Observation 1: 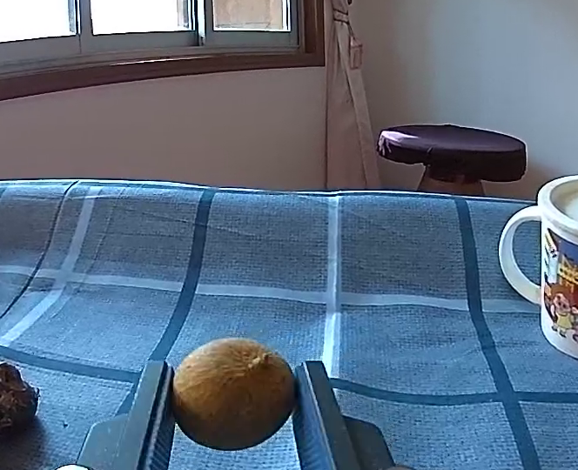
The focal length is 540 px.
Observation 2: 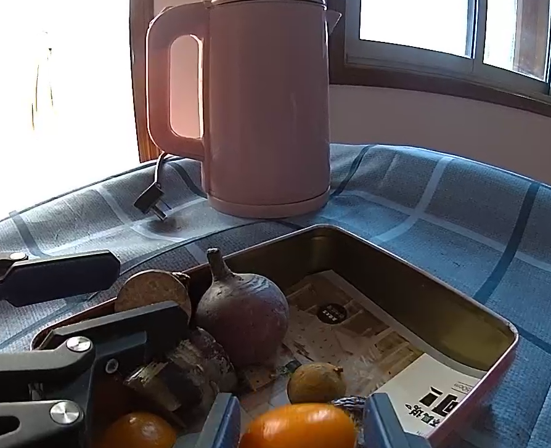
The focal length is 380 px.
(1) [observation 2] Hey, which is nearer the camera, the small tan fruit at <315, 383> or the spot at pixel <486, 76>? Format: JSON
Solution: {"answer": "small tan fruit at <315, 383>"}
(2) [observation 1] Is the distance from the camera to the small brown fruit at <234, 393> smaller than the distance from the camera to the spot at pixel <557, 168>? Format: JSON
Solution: {"answer": true}
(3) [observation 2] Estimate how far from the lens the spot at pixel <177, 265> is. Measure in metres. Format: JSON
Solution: {"answer_m": 0.281}
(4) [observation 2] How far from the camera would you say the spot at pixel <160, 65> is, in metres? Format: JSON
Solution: {"answer_m": 0.346}
